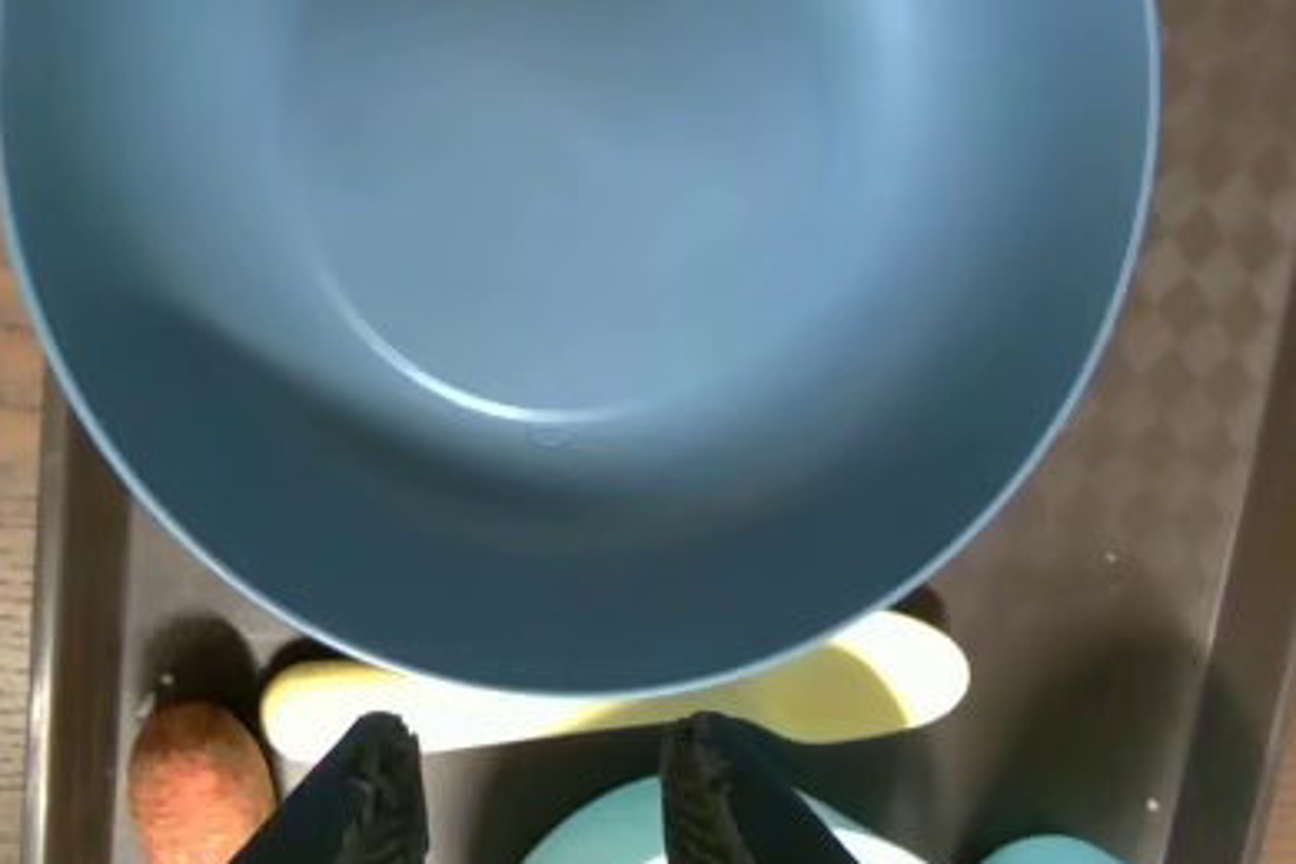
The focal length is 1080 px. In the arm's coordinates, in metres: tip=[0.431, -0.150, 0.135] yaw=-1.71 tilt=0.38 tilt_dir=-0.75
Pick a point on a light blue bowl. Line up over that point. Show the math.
Light blue bowl: at (573, 114)
Where the gripper would land: (384, 464)
Offset right in the picture ≈ 0.040 m
Offset up in the picture ≈ 0.071 m
Picture right, in the arm's axes = (cos(yaw), sin(yaw)) = (cos(-1.71), sin(-1.71)) = (-0.139, -0.990)
Picture up, in the arm's axes = (-sin(yaw), cos(yaw)) = (0.990, -0.139)
Move = offset right · picture right + offset up · picture up = 0.040 · (-0.139, -0.990) + 0.071 · (0.990, -0.139) = (0.065, -0.049) m
Goal = tip + move = (0.431, -0.150) + (0.065, -0.049) = (0.496, -0.199) m
Distance to move = √(0.065² + (-0.049)²) = 0.081 m
Lined up to begin with (within 0.02 m)? 0.081 ≥ 0.02, so no
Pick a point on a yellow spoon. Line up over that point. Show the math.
Yellow spoon: at (875, 682)
Where the gripper would land: (384, 464)
Offset right in the picture ≈ 0.114 m
Offset up in the picture ≈ -0.056 m
Picture right, in the arm's axes = (cos(yaw), sin(yaw)) = (cos(-1.71), sin(-1.71)) = (-0.139, -0.990)
Picture up, in the arm's axes = (-sin(yaw), cos(yaw)) = (0.990, -0.139)
Move = offset right · picture right + offset up · picture up = 0.114 · (-0.139, -0.990) + (-0.056) · (0.990, -0.139) = (-0.071, -0.105) m
Goal = tip + move = (0.431, -0.150) + (-0.071, -0.105) = (0.360, -0.255) m
Distance to move = √((-0.071)² + (-0.105)²) = 0.127 m
Lined up to begin with (within 0.02 m)? 0.127 ≥ 0.02, so no
